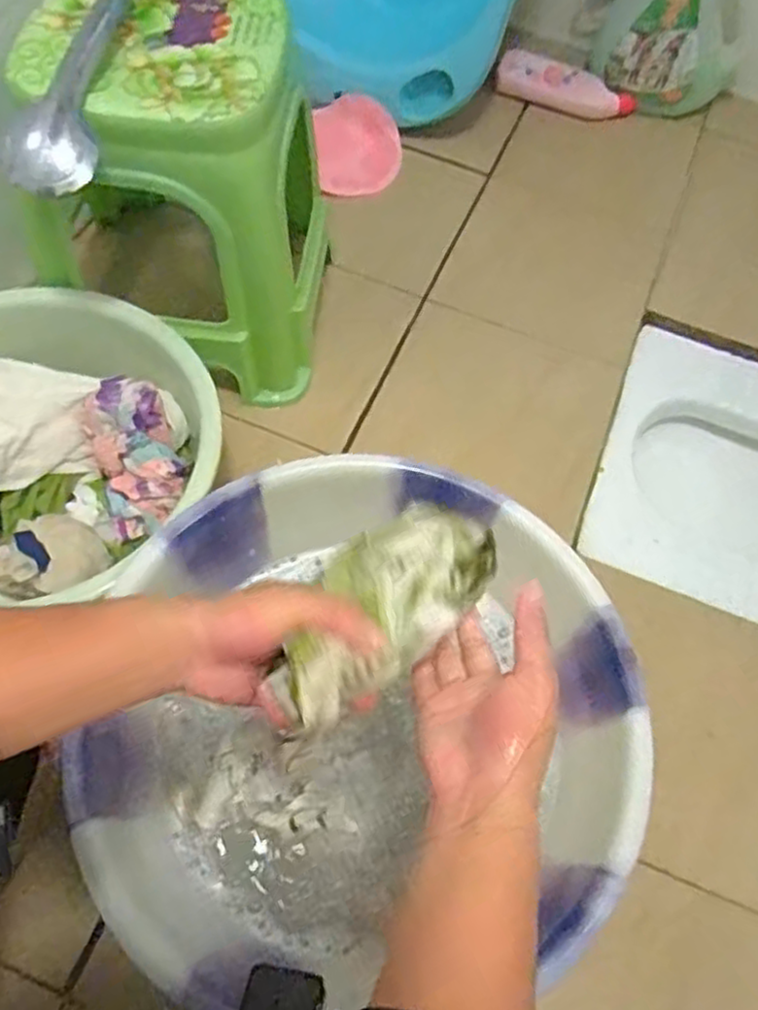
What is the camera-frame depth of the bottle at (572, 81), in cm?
118.6
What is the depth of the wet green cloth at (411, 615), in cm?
36.2
